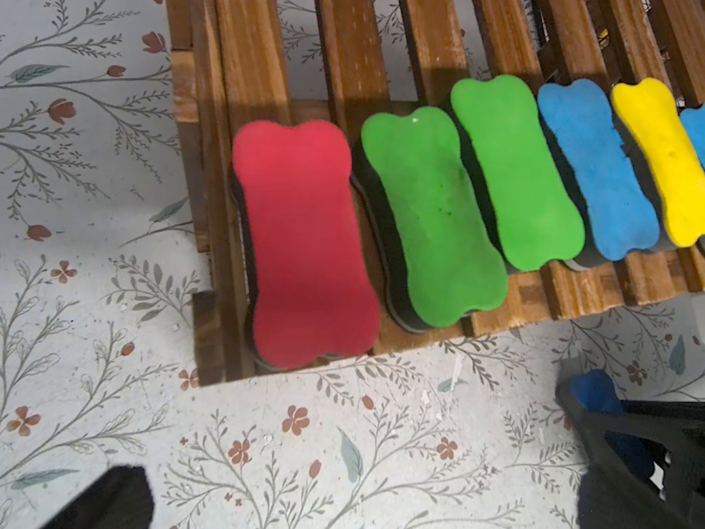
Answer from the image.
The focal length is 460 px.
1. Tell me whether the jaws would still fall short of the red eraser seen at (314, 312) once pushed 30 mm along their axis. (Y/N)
Y
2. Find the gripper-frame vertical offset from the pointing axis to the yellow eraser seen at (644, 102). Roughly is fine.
45 mm up
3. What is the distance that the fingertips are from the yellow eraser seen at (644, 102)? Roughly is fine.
188 mm
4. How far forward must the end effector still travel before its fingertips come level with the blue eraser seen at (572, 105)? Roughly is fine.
122 mm
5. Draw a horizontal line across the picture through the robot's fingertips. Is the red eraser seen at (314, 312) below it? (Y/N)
N
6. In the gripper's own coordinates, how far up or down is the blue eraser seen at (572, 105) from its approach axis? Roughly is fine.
46 mm up
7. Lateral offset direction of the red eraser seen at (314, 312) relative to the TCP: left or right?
left
